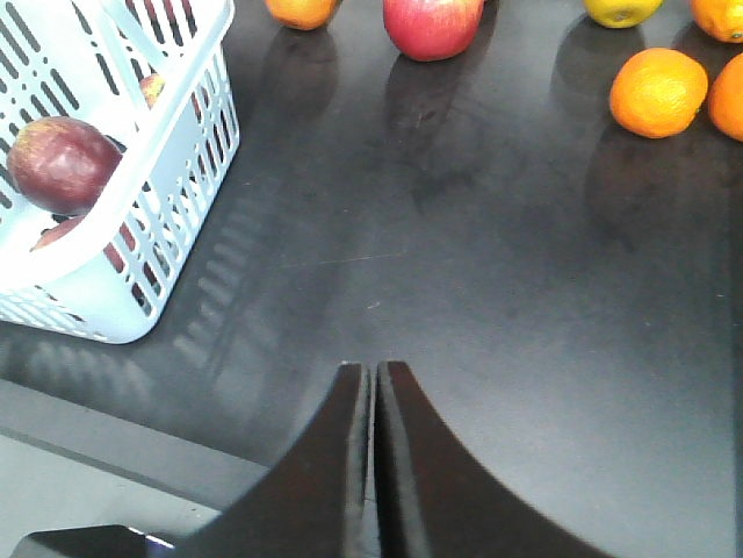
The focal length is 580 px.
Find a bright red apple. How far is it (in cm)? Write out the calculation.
Location: (430, 29)
Edges: (387, 30), (476, 30)
Size in the image = 476 - 387 = 89 px
Real size: about 8.2 cm
Depth = focal length * real size / size in the image = 580 * 8.2 / 89 = 53.4 cm
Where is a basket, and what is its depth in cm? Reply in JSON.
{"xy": [76, 57], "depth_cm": 49.4}
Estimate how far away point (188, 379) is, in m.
0.404
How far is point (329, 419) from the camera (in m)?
0.093
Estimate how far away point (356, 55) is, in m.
0.583
